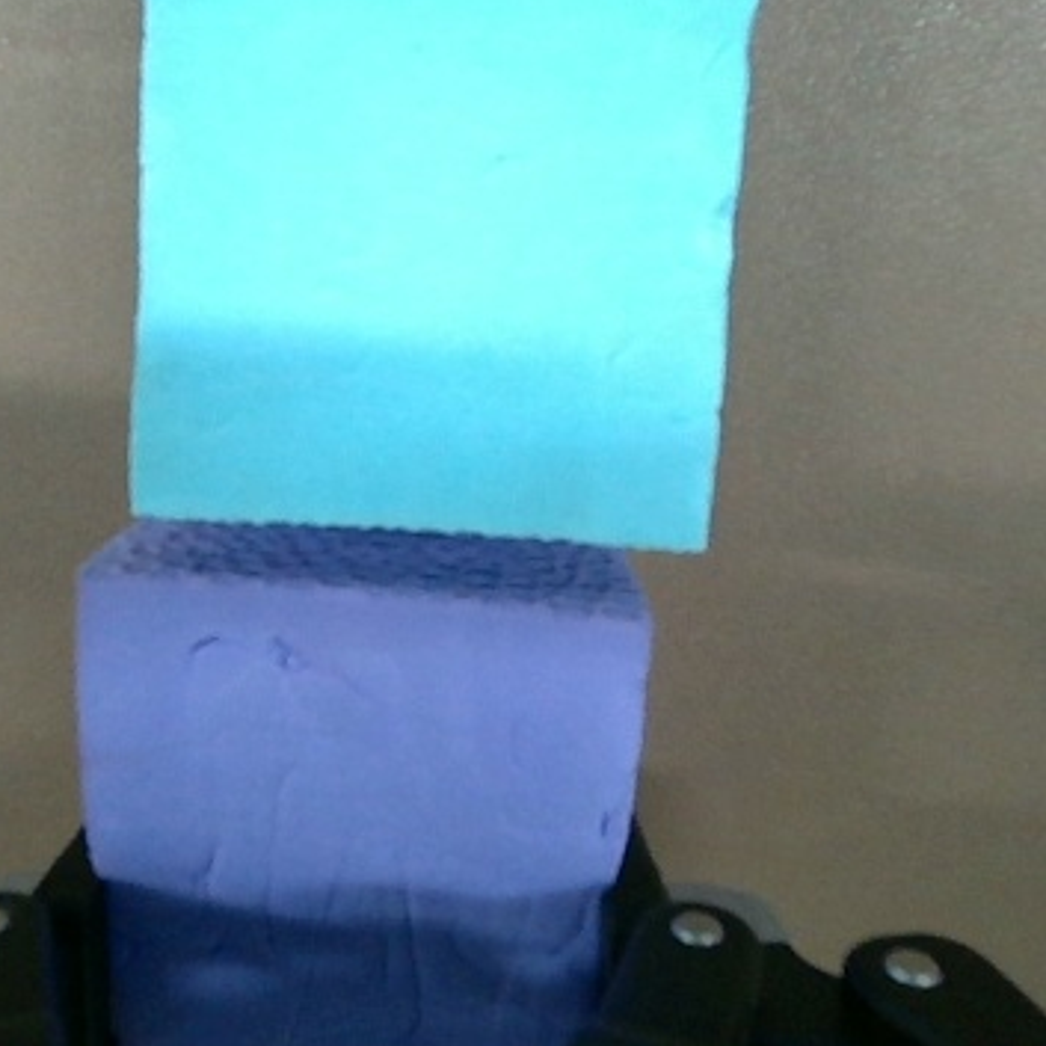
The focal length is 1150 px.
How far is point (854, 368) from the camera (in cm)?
16.5
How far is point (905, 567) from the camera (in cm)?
16.9
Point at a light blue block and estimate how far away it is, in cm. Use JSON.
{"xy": [445, 125], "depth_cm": 11.0}
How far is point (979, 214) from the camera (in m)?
0.161
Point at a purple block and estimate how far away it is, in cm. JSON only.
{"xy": [360, 742], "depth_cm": 11.4}
